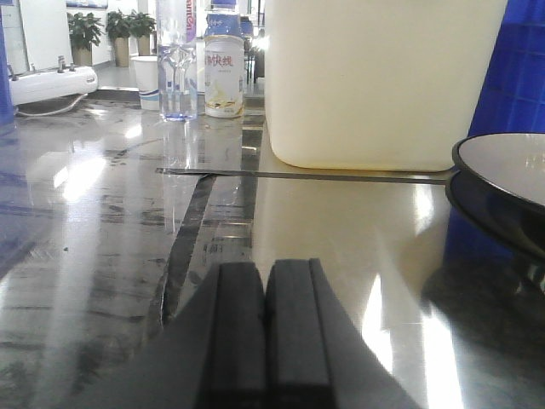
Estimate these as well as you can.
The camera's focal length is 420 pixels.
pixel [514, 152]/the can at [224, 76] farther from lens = the can at [224, 76]
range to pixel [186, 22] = 63.4 cm
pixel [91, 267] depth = 29.0 cm
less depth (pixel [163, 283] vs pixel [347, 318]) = pixel [347, 318]
